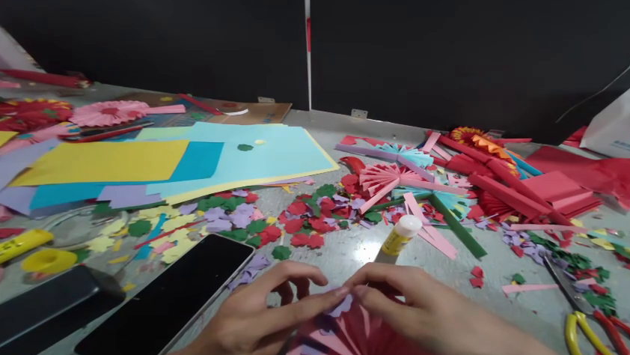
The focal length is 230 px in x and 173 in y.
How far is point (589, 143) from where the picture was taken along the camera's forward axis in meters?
0.577

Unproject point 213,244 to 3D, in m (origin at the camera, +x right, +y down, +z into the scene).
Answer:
(-0.241, 0.219, 0.668)

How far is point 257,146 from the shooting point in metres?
0.540

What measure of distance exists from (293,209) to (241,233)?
3.35 inches

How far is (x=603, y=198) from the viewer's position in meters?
0.416

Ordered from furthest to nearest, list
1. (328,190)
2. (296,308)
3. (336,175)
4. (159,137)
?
1. (159,137)
2. (336,175)
3. (328,190)
4. (296,308)

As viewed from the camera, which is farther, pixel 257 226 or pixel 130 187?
pixel 130 187

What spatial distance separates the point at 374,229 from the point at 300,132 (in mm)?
371

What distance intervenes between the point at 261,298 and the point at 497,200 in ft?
1.397

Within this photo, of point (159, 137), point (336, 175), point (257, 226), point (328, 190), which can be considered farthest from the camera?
point (159, 137)

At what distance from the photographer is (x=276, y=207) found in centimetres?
42.7

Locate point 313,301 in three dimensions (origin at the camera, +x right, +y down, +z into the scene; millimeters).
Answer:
(1, 139, 214)

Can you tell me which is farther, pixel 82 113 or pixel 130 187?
pixel 82 113

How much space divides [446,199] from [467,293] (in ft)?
0.628

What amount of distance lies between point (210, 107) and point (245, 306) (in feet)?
2.118

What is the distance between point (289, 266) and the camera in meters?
0.227

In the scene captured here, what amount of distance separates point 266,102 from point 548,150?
0.889 meters

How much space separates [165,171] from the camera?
1.598ft

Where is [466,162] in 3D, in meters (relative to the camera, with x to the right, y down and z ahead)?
(0.342, -0.043, 0.474)

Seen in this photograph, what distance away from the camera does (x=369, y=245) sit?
36.0cm

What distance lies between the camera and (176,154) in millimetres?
525

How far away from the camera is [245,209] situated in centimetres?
41.7

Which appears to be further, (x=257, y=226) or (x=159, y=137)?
(x=159, y=137)
